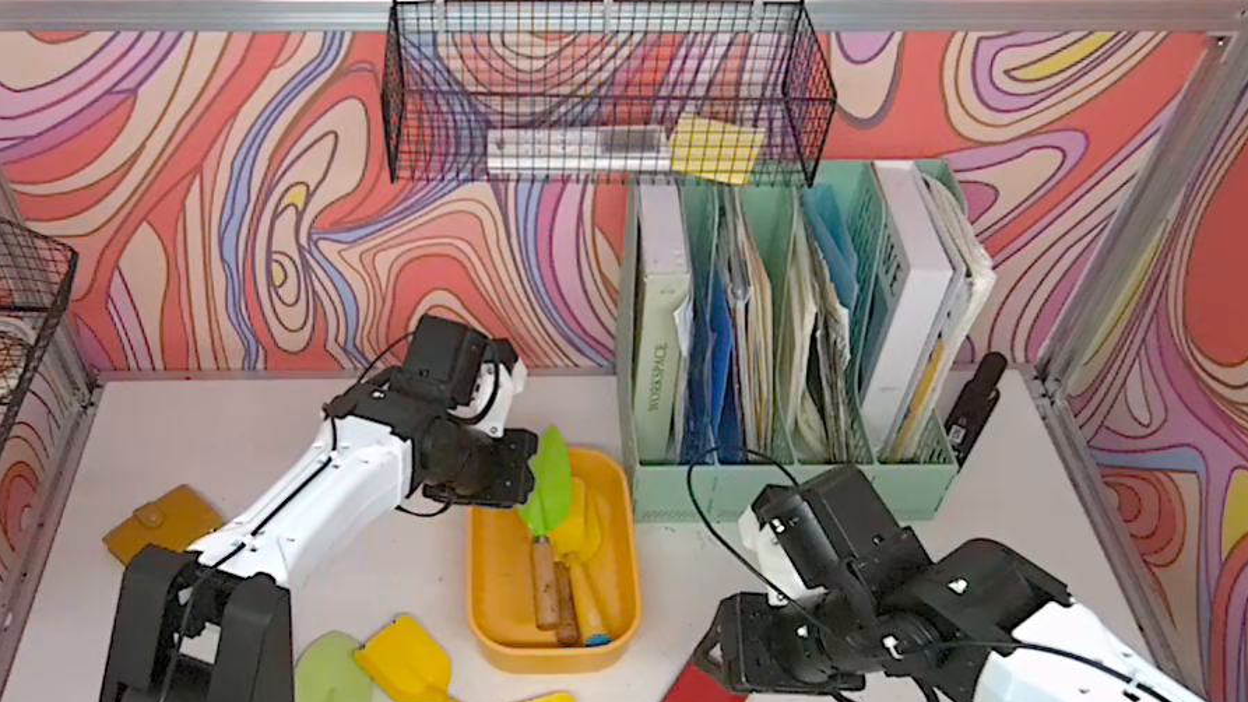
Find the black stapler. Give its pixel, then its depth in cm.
(978, 397), 117.1 cm
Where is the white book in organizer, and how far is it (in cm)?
(934, 319), 98.6 cm
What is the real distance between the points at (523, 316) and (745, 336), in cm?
31.9
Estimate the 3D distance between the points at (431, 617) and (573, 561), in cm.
15.5
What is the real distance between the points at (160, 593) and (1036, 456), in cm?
98.8
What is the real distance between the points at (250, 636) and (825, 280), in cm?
69.1
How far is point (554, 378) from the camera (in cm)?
125.3
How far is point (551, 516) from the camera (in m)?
0.977
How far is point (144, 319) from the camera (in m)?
1.204
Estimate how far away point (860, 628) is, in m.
0.588
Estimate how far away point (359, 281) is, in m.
1.169
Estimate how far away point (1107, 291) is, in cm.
115.8
